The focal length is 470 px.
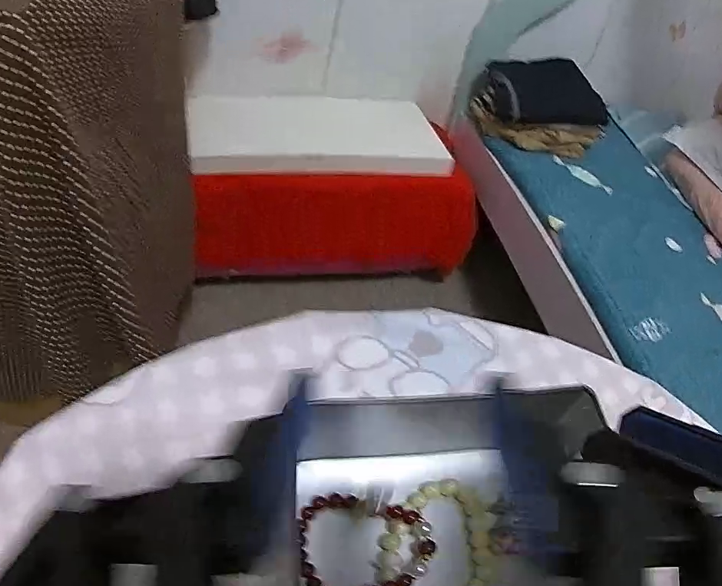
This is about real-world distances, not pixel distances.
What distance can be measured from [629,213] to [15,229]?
115.7 centimetres

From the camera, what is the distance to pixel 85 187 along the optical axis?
429 mm

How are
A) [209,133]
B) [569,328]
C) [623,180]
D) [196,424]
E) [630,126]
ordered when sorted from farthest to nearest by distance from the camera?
1. [630,126]
2. [623,180]
3. [209,133]
4. [569,328]
5. [196,424]

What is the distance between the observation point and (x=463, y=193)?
3.563 ft

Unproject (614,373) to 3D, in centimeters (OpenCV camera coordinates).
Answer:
(17.9, 6.0, 29.8)

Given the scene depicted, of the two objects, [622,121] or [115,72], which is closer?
[115,72]

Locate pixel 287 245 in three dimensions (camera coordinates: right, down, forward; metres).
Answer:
(-0.172, -0.110, 1.095)

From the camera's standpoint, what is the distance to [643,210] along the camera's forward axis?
993mm

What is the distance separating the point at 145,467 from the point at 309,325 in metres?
0.132

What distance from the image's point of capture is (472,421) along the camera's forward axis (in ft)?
0.692

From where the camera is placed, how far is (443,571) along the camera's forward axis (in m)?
0.198

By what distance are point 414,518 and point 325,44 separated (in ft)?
3.762

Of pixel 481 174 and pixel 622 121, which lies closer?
pixel 481 174

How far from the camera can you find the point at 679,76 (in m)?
1.248

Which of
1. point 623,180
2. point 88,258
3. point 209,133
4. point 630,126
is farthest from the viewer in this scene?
point 630,126

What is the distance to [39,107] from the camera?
35.2 cm

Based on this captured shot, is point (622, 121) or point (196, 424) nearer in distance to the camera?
point (196, 424)

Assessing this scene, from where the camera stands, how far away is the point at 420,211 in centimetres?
109.9

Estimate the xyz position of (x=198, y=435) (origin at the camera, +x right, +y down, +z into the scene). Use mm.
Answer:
(-86, 75, 232)

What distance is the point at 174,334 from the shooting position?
826mm

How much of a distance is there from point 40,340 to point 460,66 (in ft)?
3.884

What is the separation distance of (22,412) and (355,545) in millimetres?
832

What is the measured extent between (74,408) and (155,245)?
0.528 m
